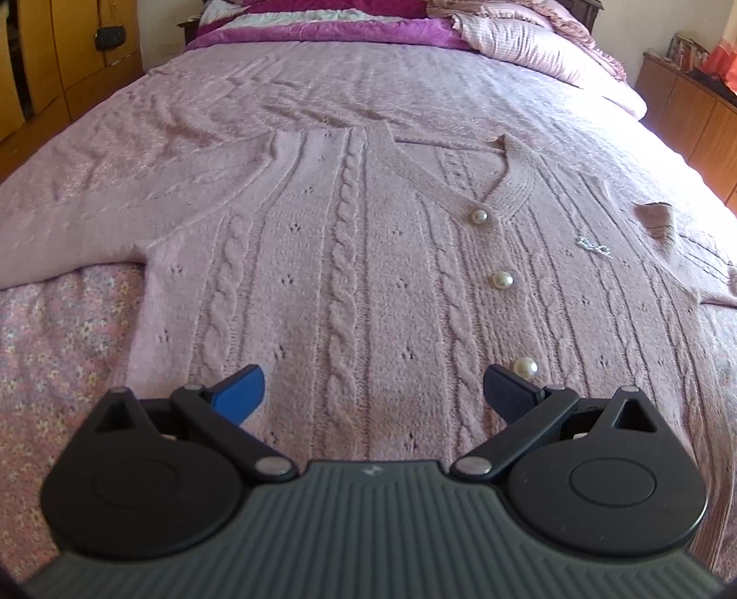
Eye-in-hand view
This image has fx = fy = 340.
> Any pearl button in view? Return a boolean.
true
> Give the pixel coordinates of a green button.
I can't see the green button here.
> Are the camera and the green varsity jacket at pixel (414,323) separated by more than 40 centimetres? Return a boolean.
This image doesn't seem to have a green varsity jacket in it.
> Point to the cardigan, then give the depth in cm.
(350,286), 20.8 centimetres
